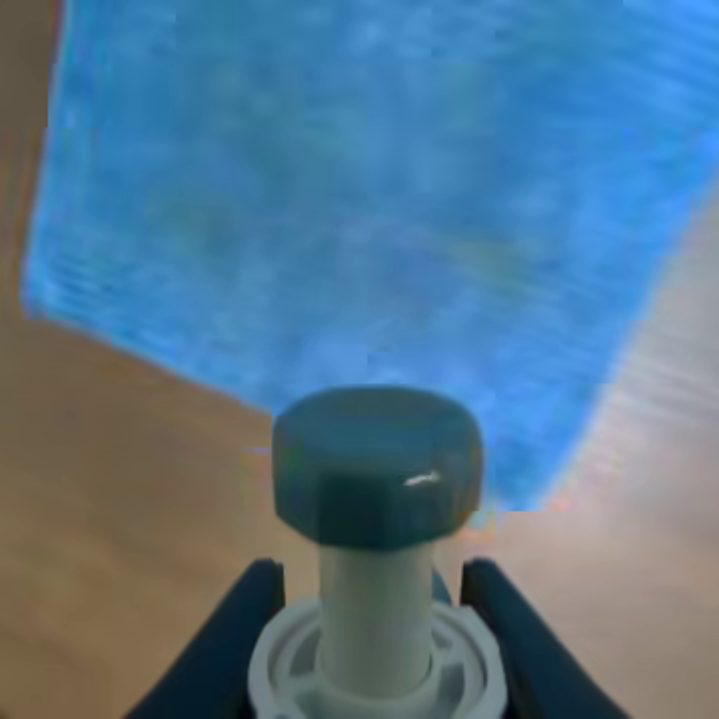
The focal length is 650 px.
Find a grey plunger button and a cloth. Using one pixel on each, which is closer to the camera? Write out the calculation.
Grey plunger button: at (378, 464), depth ≈ 6.9 cm
Cloth: at (408, 220), depth ≈ 30.5 cm
Comparison: 6.9 < 30.5
Answer: grey plunger button
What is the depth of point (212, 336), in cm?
33.5
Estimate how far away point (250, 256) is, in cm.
32.0
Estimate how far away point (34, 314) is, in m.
0.345
